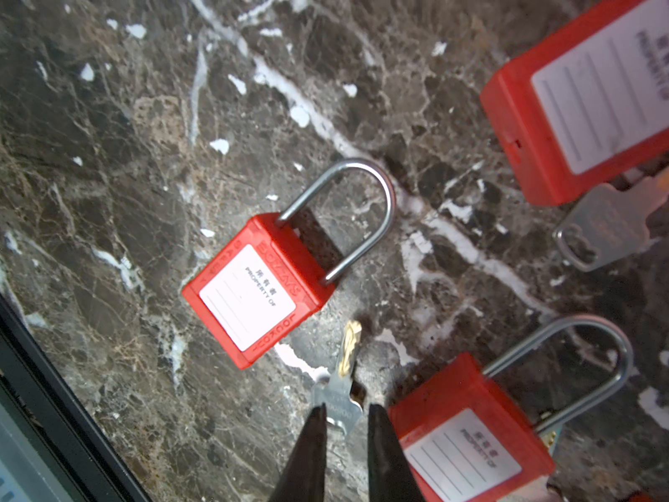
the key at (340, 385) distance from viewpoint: 12.3 centimetres.
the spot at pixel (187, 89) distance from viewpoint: 11.9 centimetres.
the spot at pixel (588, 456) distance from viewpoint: 10.3 centimetres.
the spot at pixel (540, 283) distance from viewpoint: 9.7 centimetres.
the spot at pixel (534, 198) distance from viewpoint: 8.6 centimetres.
